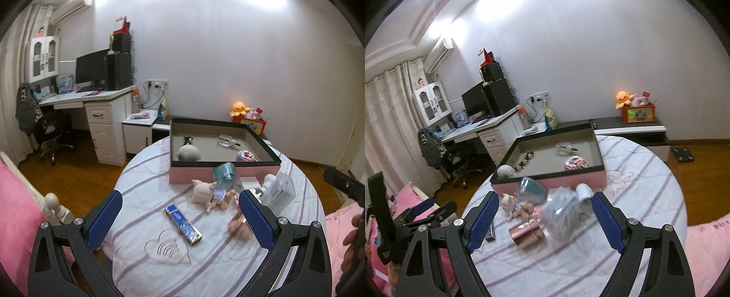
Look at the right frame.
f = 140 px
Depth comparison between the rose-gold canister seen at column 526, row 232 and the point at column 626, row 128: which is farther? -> point at column 626, row 128
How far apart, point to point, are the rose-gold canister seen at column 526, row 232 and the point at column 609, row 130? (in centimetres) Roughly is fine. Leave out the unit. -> 112
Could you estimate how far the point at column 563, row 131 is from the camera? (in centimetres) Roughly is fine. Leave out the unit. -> 48
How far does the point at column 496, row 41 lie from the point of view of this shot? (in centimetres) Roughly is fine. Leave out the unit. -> 117
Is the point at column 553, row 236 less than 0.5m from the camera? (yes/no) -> Yes
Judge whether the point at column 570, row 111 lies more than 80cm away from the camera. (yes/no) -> Yes
